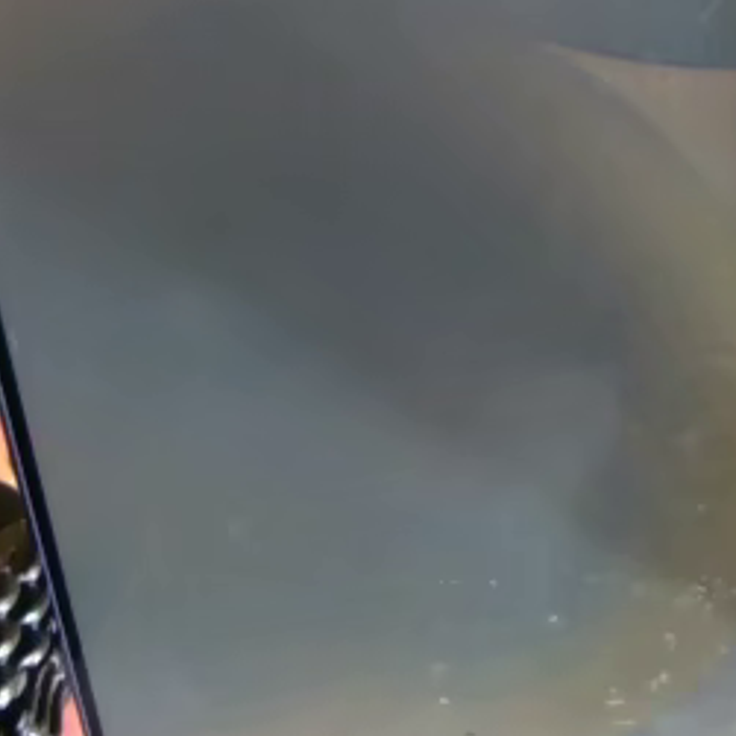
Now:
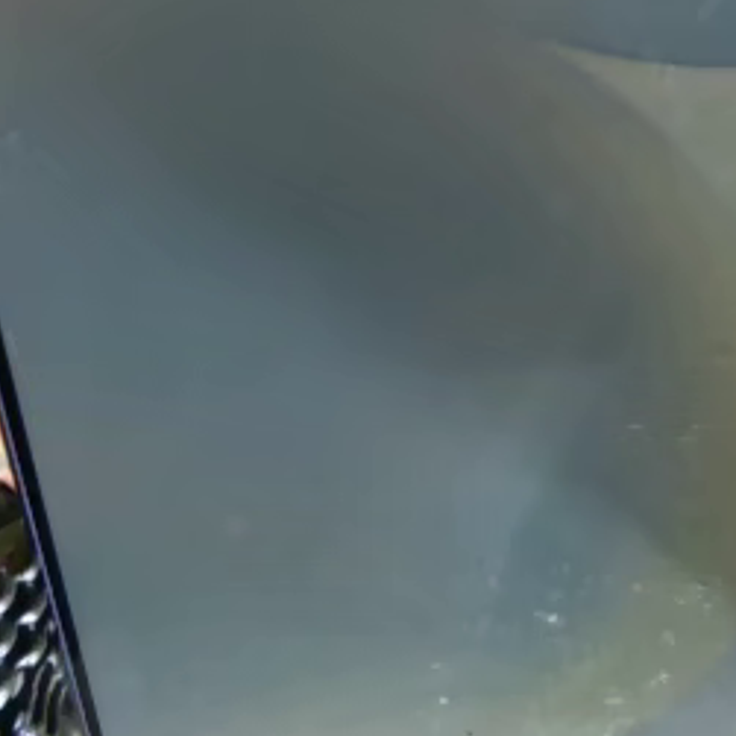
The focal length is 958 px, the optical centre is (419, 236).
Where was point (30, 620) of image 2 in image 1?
on the gripper
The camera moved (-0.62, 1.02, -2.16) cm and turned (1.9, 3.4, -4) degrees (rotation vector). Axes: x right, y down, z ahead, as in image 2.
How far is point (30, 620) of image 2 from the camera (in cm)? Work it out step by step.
In image 1: it moves with the camera, so can't triangulate
Depth ≈ 8.3 cm
